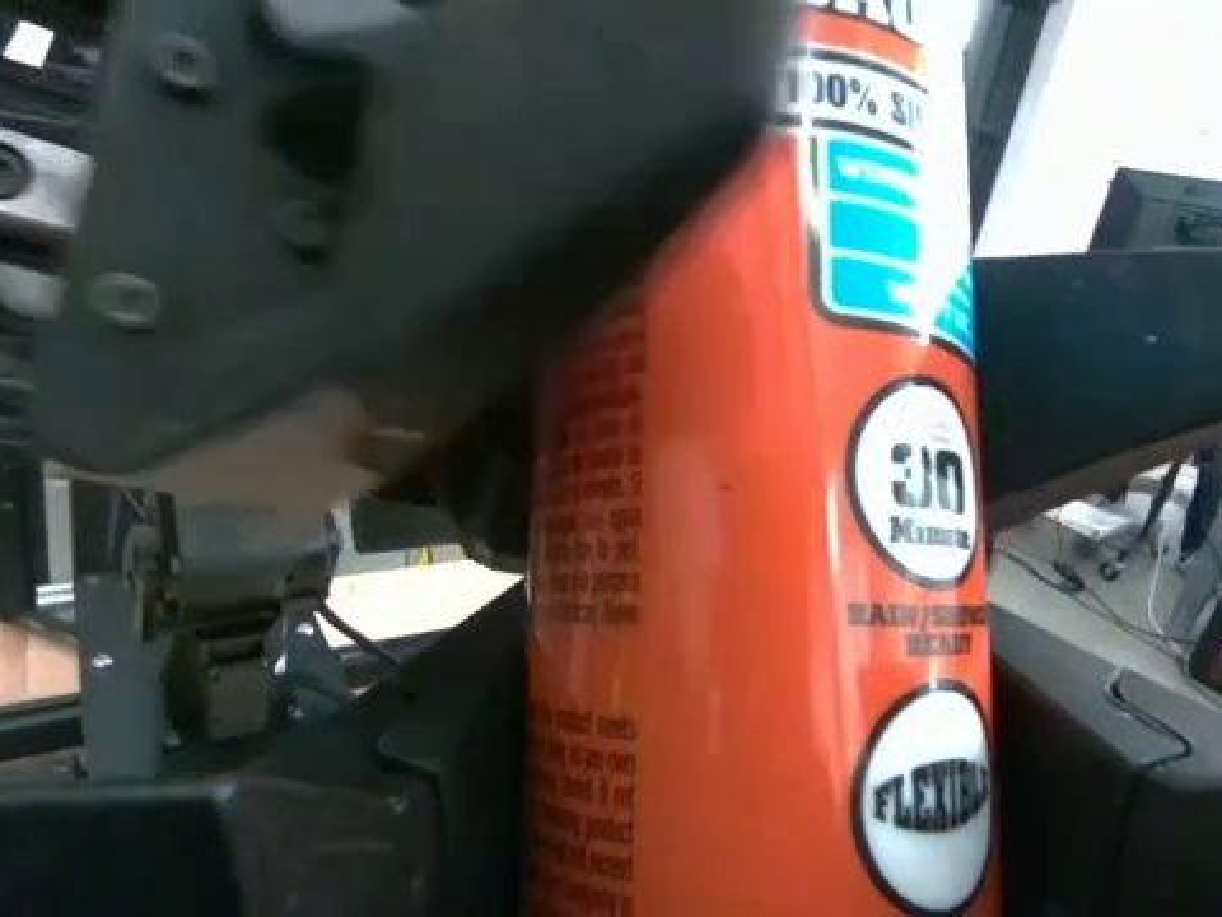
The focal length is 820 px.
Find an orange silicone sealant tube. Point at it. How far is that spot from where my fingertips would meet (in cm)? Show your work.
Where the fingertips would meet: at (739, 603), depth: about 10.9 cm
Orange silicone sealant tube: at (759, 773), depth: about 6.1 cm
Ahead = object depth - fingertip depth = 6.1 - 10.9 = -4.8 cm
Right of the fingertips: about -0.3 cm
Down from the fingertips: about 0.5 cm
Distance = sqrt(ahead^2 + right^2 + down^2) = sqrt((-4.8)^2 + (-0.3)^2 + 0.5^2) = 4.8 cm
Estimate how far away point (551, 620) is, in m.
0.072
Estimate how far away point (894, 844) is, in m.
0.061
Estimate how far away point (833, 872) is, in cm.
6.0
